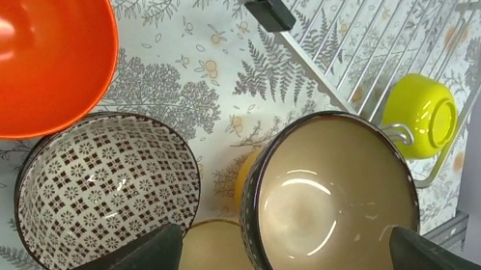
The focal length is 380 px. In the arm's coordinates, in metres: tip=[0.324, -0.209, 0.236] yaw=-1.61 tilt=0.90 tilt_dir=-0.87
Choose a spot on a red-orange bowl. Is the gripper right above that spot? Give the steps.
Red-orange bowl: at (51, 28)
Going straight down, the gripper lands at: (116, 152)
Gap right in the image ≈ -0.034 m
Gap up in the image ≈ 0.083 m
Image right, in the arm's axes = (cos(yaw), sin(yaw)) = (cos(-1.61), sin(-1.61)) = (-0.039, -0.999)
Image up, in the arm's axes = (-sin(yaw), cos(yaw)) = (0.999, -0.039)
Move = gap right × image right + gap up × image up = -0.034 × (-0.039, -0.999) + 0.083 × (0.999, -0.039) = (0.084, 0.031) m
Target = tip + move = (0.324, -0.209) + (0.084, 0.031) = (0.408, -0.178) m
Distance to move = √(0.084² + 0.031²) = 0.090 m
Lined up (within 0.02 m)? 0.090 ≥ 0.02, so no
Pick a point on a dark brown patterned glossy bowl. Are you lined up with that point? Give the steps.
Dark brown patterned glossy bowl: at (328, 188)
Going straight down, the gripper lands at: (116, 152)
Gap right in the image ≈ 0.084 m
Gap up in the image ≈ -0.014 m
Image right, in the arm's axes = (cos(yaw), sin(yaw)) = (cos(-1.61), sin(-1.61)) = (-0.039, -0.999)
Image up, in the arm's axes = (-sin(yaw), cos(yaw)) = (0.999, -0.039)
Move = gap right × image right + gap up × image up = 0.084 × (-0.039, -0.999) + (-0.014) × (0.999, -0.039) = (-0.017, -0.083) m
Target = tip + move = (0.324, -0.209) + (-0.017, -0.083) = (0.307, -0.292) m
Distance to move = √((-0.017)² + (-0.083)²) = 0.085 m
Lined up (within 0.02 m)? 0.085 ≥ 0.02, so no
